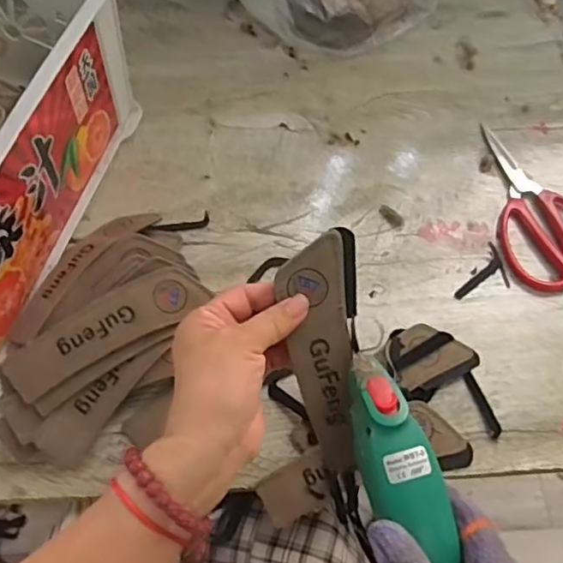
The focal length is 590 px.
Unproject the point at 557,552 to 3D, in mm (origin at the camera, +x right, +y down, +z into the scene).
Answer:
(433, 426, 942)

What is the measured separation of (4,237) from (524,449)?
423mm

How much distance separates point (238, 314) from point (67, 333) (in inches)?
5.45

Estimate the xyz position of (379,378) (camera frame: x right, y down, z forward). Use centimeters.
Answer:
(5.8, 5.7, 35.2)

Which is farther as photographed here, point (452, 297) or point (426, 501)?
point (452, 297)

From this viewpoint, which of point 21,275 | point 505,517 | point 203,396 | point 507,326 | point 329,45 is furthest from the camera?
point 505,517

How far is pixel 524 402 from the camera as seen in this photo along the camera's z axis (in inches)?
19.04

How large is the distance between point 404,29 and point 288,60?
14.4 centimetres

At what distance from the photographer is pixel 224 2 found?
0.67 metres

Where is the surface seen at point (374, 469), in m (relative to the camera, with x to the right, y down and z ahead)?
(0.053, 0.106, 0.337)

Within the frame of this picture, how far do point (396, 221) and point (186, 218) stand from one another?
0.642 ft

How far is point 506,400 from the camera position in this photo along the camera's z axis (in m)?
0.48

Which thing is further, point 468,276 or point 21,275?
point 468,276

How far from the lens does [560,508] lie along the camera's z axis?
0.98m

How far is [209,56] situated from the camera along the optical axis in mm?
654

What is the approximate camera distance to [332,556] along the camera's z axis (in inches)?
17.23

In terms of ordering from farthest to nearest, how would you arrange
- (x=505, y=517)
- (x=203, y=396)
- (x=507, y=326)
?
(x=505, y=517)
(x=507, y=326)
(x=203, y=396)

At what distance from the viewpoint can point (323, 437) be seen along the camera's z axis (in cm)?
38.9

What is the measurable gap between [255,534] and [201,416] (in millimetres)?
181

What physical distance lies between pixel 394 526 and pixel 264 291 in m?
0.16

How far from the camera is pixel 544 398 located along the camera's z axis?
48.6 centimetres

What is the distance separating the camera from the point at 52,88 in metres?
0.43

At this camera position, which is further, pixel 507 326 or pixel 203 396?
pixel 507 326
